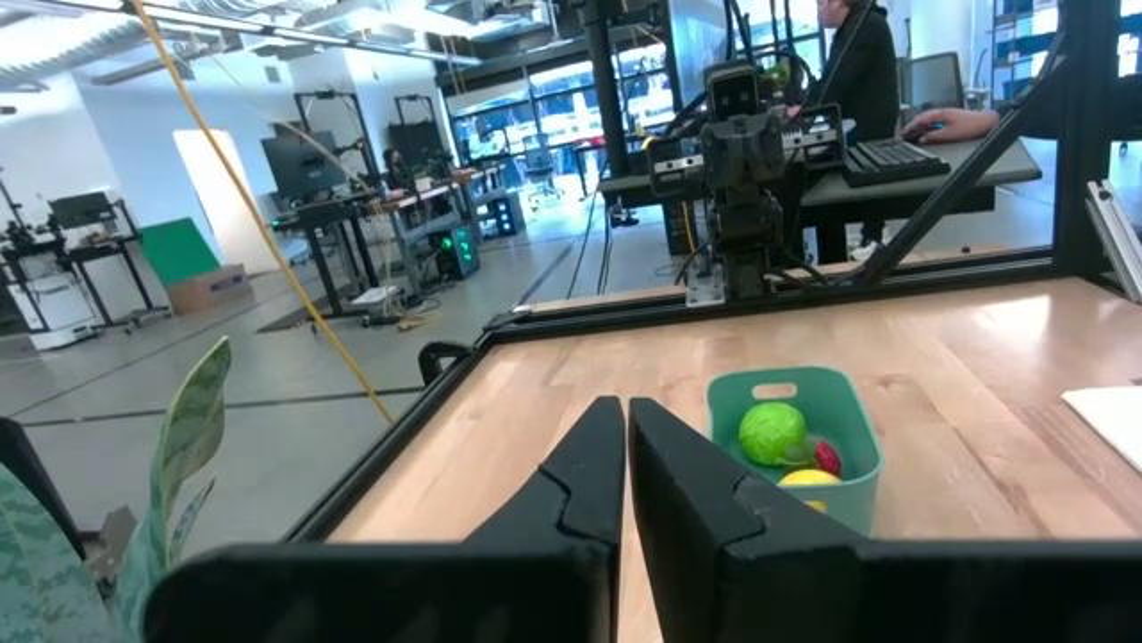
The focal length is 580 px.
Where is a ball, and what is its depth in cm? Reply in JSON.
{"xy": [771, 431], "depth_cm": 40.9}
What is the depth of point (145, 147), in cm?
497.9
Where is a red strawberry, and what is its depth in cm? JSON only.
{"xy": [827, 454], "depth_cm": 39.0}
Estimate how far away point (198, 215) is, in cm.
527.1
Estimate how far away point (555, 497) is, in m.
0.07
